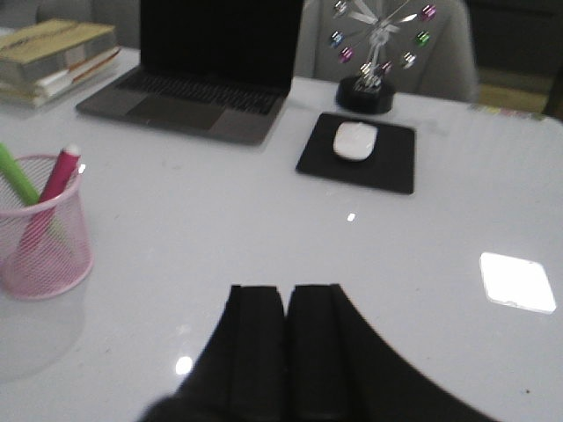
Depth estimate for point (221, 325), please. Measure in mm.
Approximately 98 millimeters.

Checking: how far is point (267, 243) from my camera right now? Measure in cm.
Approximately 47.6 centimeters.

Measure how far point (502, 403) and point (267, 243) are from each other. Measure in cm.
Approximately 25.6 centimeters.

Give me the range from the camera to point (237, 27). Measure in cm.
Approximately 77.4 centimeters.

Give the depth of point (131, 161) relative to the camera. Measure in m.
Approximately 0.590 meters.

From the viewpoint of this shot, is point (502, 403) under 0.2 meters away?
No.

